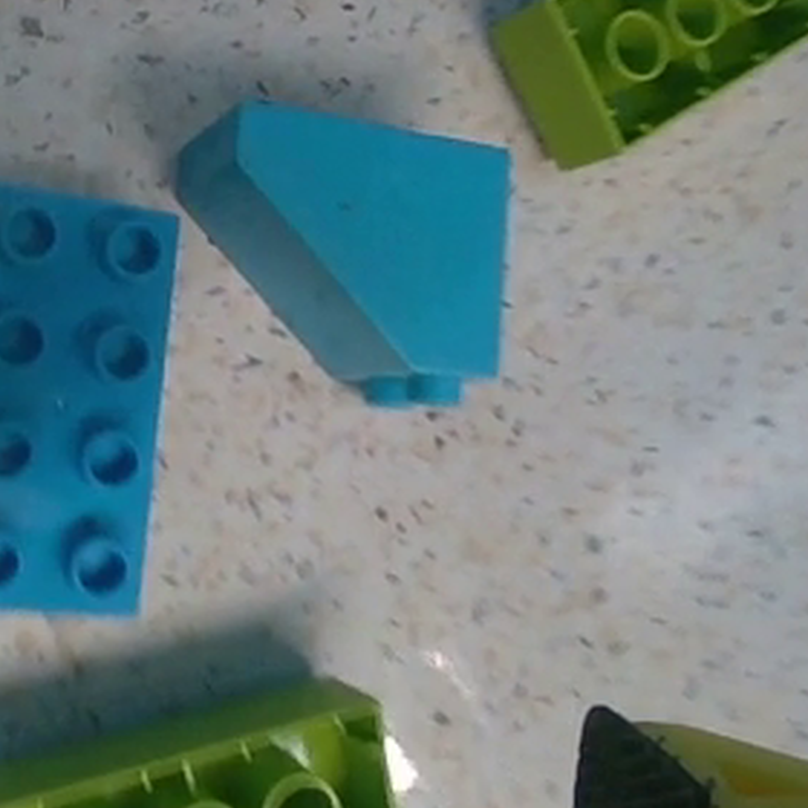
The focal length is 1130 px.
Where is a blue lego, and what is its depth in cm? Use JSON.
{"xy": [62, 339], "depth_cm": 16.9}
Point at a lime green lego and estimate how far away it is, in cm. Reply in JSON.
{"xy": [639, 41], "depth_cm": 21.2}
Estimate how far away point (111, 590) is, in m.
0.167
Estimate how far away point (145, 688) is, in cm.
19.1
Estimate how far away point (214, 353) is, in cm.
19.8
